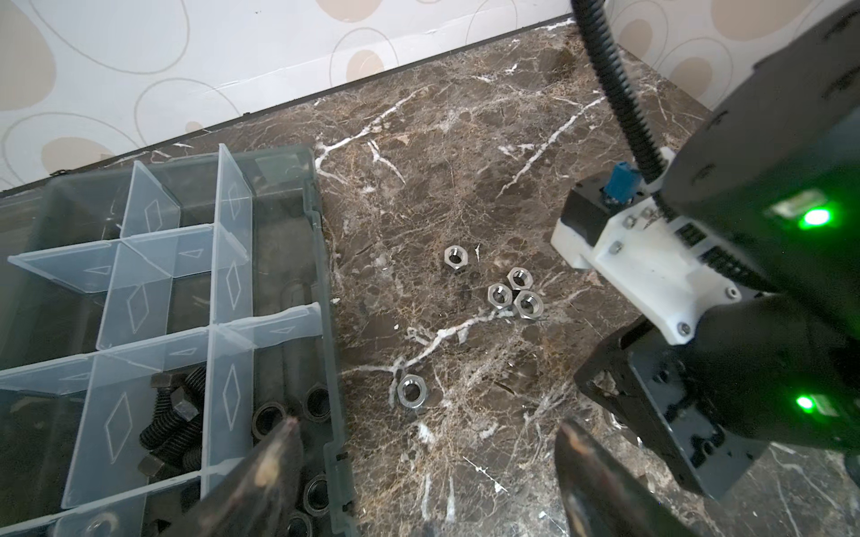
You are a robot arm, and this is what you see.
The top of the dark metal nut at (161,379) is 2.5 cm above the table.
